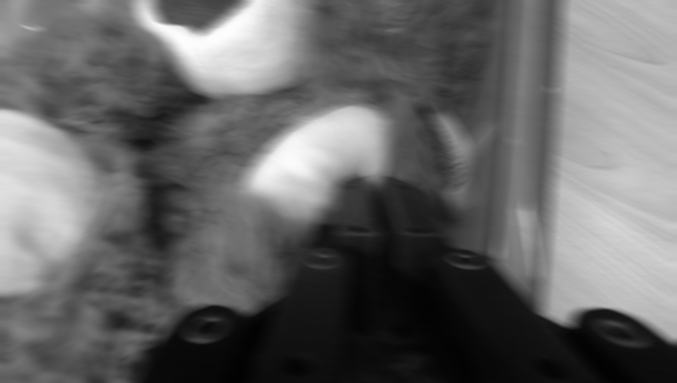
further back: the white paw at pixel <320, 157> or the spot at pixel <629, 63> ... The spot at pixel <629, 63>.
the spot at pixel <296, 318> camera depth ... 5.5 centimetres.
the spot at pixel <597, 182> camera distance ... 18.7 centimetres.
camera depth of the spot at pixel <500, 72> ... 20.7 centimetres.
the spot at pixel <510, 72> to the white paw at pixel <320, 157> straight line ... 16.3 centimetres.
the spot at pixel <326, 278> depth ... 6.6 centimetres.
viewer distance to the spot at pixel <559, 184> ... 19.0 centimetres.
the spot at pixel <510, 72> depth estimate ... 20.6 centimetres.
